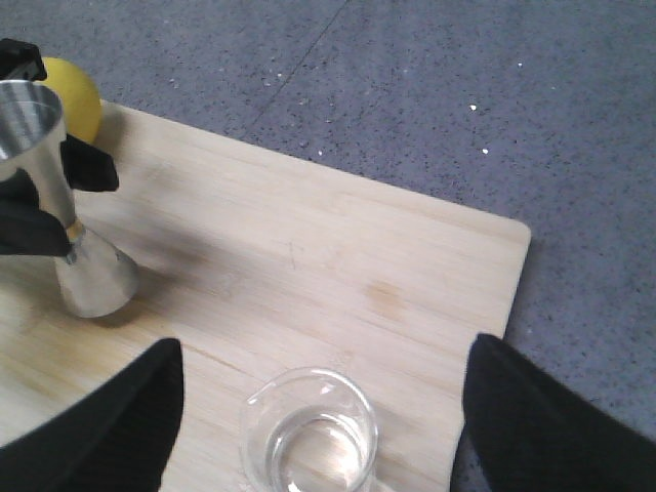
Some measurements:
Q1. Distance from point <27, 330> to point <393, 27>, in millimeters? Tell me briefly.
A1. The direct distance between point <393, 27> and point <27, 330> works out to 378 mm.

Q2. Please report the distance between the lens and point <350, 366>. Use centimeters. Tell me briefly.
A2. Looking through the camera, point <350, 366> is about 25.2 cm away.

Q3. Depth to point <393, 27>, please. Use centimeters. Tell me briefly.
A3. Seen from the camera, point <393, 27> lies at a depth of 46.2 cm.

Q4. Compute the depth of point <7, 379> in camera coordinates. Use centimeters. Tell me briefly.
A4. Point <7, 379> has a depth from the camera of 25.5 cm.

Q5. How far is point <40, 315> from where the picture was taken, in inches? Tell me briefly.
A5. The range from the camera to point <40, 315> is 10.9 in.

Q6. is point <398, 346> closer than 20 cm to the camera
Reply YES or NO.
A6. NO

